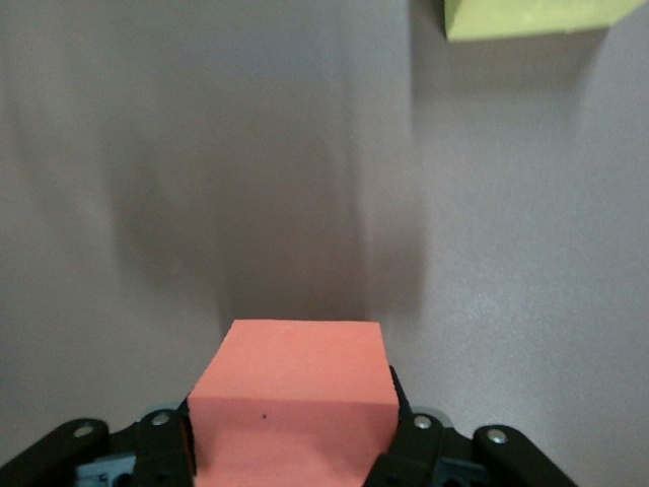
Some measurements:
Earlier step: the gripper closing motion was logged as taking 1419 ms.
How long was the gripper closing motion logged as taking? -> The gripper closing motion was logged as taking 1419 ms.
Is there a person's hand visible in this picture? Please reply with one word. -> No
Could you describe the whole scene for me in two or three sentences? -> A salmon-pink block sits at the bottom of the view between the black, screw-fastened fingers of a gripper. The surface beyond it is plain grey with soft shadows and reflections. Part of a yellow-green block shows at the top right edge.
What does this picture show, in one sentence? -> It shows a salmon-pink block between black gripper fingers over a smooth grey surface, with part of a yellow-green block at the top right.
Give the depth of the yellow block near (526, 16) relative to the camera. Give it in mm. Just the number. -> 137
